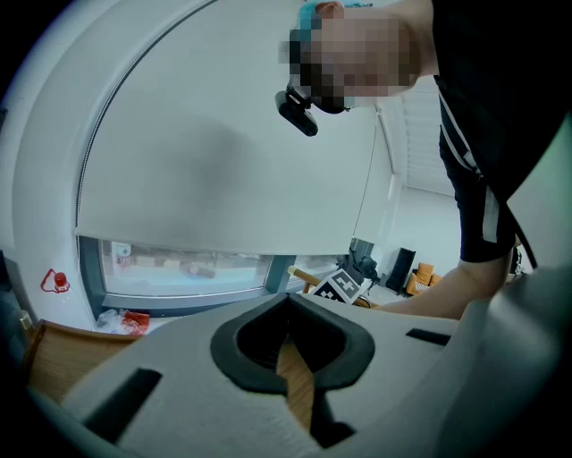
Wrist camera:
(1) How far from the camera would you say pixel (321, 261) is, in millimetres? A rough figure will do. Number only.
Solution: 1418
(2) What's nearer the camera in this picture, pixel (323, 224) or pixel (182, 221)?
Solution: pixel (182, 221)
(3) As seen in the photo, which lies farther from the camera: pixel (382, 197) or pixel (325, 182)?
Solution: pixel (382, 197)
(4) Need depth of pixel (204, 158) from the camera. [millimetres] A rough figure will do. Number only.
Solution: 335
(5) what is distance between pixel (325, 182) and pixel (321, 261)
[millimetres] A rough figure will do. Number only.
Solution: 920
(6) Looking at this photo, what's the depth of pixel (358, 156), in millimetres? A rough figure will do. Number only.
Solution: 1035
